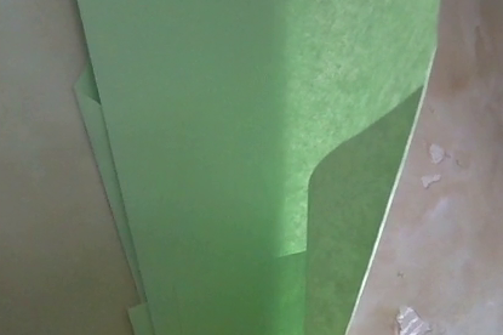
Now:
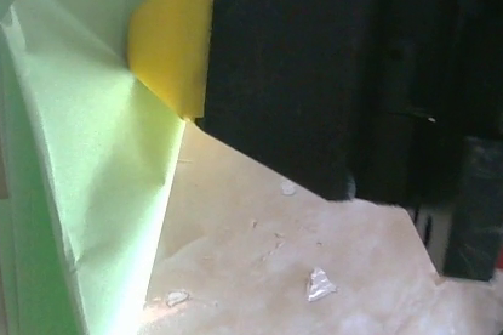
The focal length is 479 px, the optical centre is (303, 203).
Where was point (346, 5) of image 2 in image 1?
out of view
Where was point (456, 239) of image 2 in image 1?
moved
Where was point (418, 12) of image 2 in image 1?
out of view
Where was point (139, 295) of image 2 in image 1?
out of view
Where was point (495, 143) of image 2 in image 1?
moved
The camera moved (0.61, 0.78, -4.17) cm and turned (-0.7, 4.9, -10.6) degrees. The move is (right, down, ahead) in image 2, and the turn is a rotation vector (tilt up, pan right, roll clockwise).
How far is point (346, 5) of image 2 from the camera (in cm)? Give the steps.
In image 1: out of view, so can't triangulate
Estimated depth ~ 9.0 cm
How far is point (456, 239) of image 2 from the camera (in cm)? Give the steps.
In image 1: it moved, so can't triangulate
Estimated depth ~ 7.9 cm
